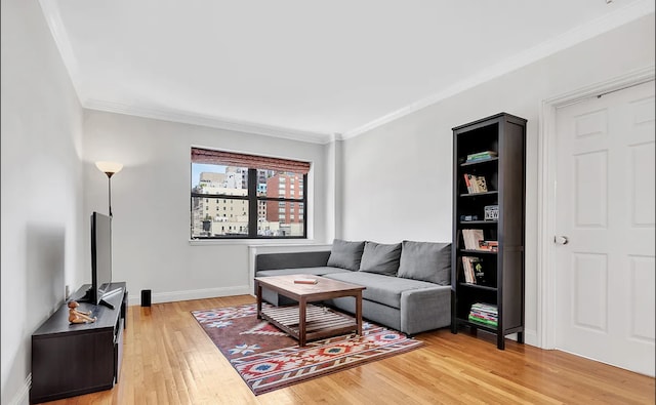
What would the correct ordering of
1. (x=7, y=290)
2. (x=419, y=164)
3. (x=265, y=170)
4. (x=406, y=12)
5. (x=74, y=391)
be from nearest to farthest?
(x=7, y=290) < (x=74, y=391) < (x=406, y=12) < (x=419, y=164) < (x=265, y=170)

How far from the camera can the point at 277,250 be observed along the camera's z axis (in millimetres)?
4918

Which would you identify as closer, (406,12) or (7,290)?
(7,290)

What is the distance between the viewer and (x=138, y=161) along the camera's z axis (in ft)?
14.5

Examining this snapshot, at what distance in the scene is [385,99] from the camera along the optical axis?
416cm

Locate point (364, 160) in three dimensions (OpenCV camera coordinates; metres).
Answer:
(0.51, -0.59, 5.21)

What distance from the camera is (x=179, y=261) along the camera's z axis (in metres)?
4.62

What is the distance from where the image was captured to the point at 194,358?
2658 mm

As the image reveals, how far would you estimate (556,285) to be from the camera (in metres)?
0.88

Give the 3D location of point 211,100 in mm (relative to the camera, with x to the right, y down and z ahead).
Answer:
(-1314, -1146, 4176)

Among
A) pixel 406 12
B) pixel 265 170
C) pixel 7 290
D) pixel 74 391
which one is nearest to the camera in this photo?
pixel 7 290

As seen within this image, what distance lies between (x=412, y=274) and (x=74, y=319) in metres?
2.83

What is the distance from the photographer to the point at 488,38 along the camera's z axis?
280 cm

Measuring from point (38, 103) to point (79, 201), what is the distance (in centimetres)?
195

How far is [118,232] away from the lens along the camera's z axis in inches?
169

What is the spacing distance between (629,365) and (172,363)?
2.64 metres

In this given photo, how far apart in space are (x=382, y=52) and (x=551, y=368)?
260 cm

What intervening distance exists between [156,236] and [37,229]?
2.32 m

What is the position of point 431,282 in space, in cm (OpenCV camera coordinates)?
(98, 76, 354)

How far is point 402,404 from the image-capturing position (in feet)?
6.56

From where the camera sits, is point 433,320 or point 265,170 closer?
point 433,320

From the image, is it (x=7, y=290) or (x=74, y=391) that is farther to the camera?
(x=74, y=391)

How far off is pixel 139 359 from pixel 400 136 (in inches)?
138
